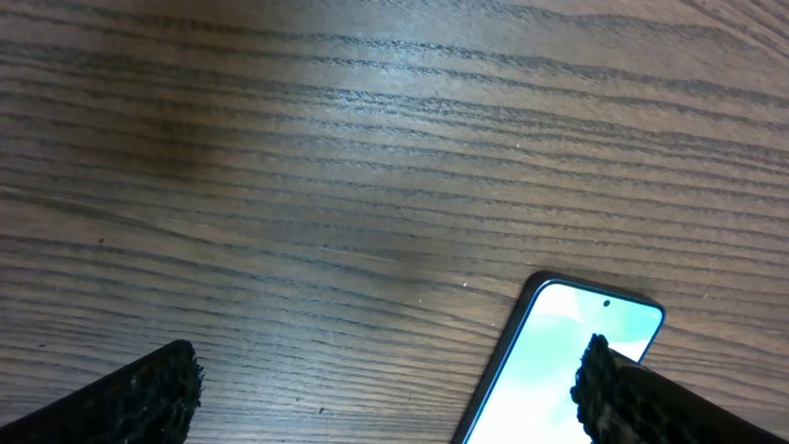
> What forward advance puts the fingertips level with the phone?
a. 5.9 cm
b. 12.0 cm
a. 5.9 cm
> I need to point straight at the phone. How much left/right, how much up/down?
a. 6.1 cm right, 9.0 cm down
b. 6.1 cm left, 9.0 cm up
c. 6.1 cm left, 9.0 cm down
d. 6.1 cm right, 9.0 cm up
a. 6.1 cm right, 9.0 cm down
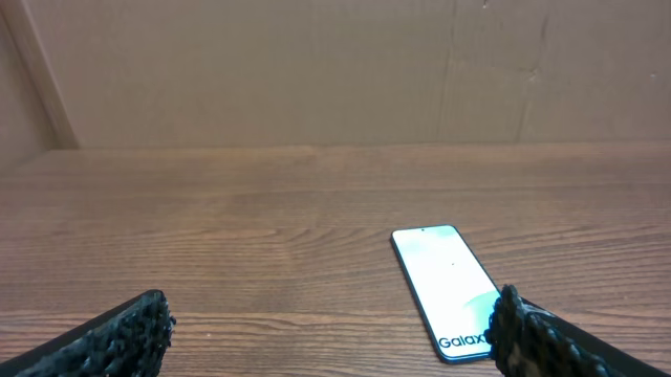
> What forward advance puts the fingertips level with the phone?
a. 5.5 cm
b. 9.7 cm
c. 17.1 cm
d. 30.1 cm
c. 17.1 cm
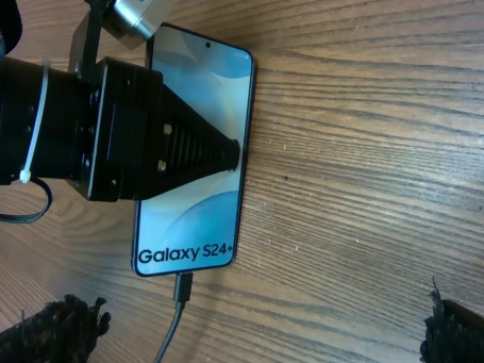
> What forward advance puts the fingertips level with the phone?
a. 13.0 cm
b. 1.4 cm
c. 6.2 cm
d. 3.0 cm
a. 13.0 cm
